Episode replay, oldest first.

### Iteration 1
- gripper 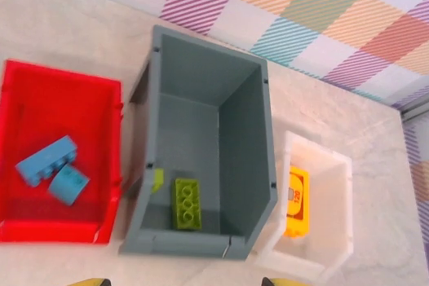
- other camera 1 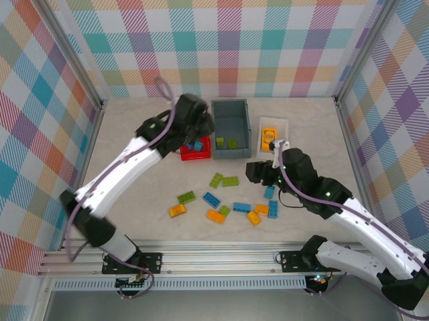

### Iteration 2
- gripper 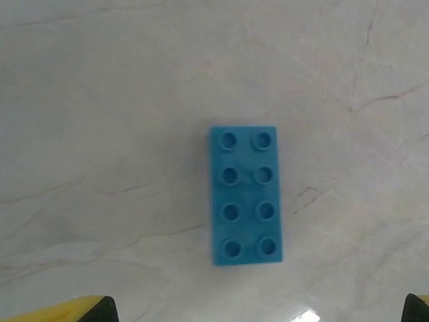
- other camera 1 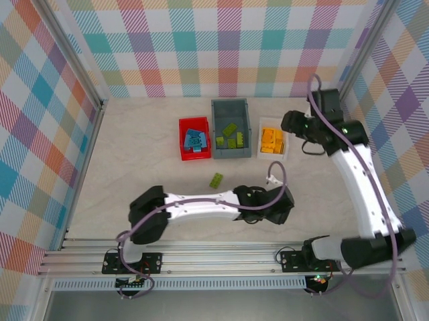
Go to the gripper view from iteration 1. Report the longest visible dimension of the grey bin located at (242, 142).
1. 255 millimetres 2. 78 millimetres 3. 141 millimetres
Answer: 1
